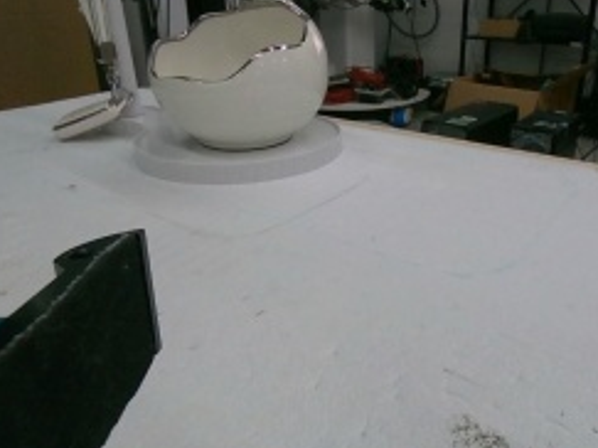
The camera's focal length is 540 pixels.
Prompt: Locate the bowl and estimate the distance from the camera (metres). Answer in JSON.
Response: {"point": [239, 75], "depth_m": 0.36}

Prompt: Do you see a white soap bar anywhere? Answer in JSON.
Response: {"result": false}

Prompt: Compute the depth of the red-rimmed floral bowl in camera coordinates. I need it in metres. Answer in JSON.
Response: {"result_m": null}

